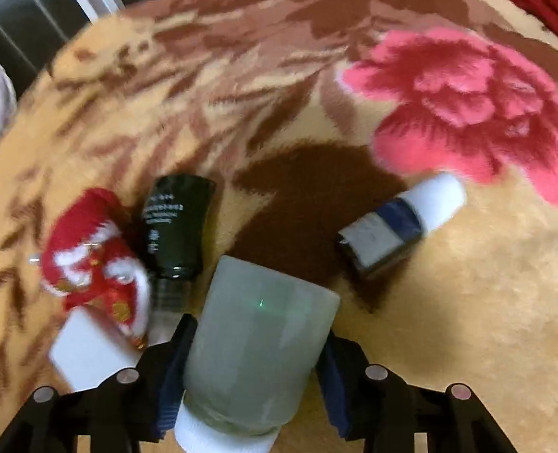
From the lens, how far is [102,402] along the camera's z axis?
55mm

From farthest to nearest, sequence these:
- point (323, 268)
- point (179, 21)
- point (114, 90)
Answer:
point (179, 21)
point (114, 90)
point (323, 268)

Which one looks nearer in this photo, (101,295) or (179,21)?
(101,295)

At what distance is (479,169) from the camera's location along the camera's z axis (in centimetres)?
12.9

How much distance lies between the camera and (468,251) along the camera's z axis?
0.115 metres

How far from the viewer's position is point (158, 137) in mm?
175

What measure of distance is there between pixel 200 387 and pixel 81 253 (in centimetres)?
6.9

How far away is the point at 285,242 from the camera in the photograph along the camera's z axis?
135 mm

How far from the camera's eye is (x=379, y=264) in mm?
110

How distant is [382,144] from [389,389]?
0.119 m

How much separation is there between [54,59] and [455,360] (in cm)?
56.2

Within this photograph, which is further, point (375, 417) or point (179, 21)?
point (179, 21)

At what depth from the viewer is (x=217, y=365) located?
8.0 cm

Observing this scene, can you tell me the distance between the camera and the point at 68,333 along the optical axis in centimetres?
11.2

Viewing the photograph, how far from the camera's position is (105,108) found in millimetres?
218

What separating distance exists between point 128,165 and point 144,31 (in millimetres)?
245

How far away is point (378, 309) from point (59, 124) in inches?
13.02

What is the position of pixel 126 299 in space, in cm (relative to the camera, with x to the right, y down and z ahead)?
(-6.3, 3.0, 10.8)

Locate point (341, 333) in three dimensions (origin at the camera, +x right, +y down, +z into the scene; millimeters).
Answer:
(26, 43, 113)

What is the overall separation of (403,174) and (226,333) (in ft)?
0.364

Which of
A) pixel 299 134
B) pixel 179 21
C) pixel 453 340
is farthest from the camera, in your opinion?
pixel 179 21

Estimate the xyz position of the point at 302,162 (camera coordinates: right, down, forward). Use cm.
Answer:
(1.2, -3.3, 14.9)
